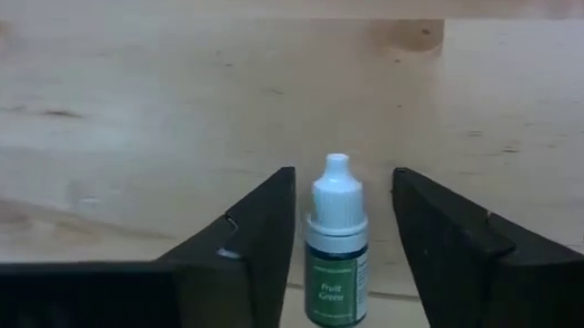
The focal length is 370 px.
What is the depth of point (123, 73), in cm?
11.7
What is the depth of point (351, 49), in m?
0.104
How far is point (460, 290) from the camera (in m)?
0.073
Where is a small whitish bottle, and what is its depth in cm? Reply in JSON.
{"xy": [336, 232], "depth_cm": 9.8}
